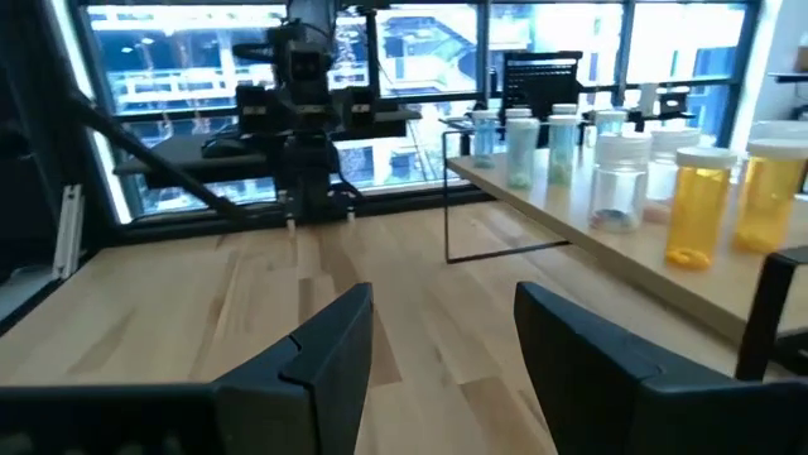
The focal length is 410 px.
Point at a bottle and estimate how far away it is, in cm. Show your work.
Position in the image: (705, 163)
Edges: (694, 269), (707, 148)
Span in pixels = √((707 - 694)² + (269 - 148)²) = 122 px
True span ≈ 6.3 cm
Distance from the camera = focal length · true span / span in pixels = 410 · 6.3 / 122 = 21.2 cm
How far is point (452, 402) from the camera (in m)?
0.33
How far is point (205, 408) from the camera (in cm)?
3.5
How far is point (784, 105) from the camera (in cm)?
357.6
